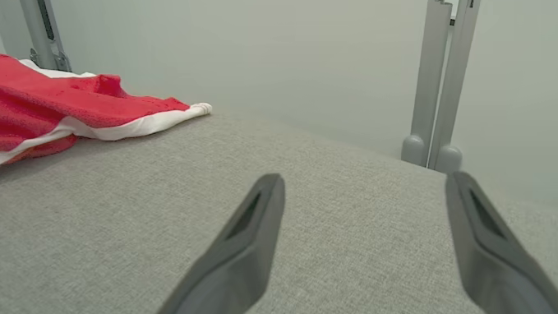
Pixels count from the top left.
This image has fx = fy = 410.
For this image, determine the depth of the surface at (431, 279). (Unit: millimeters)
The camera is 237 millimeters from the surface at (431, 279).

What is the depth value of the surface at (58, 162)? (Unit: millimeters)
About 378 millimeters.

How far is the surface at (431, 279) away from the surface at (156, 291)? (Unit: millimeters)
I'd say 160 millimeters.

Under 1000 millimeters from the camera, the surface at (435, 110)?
Yep.

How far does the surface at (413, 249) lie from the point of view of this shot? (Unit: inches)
10.3 inches or so.

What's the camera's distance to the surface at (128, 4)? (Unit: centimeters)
It's 98.3 centimeters away.

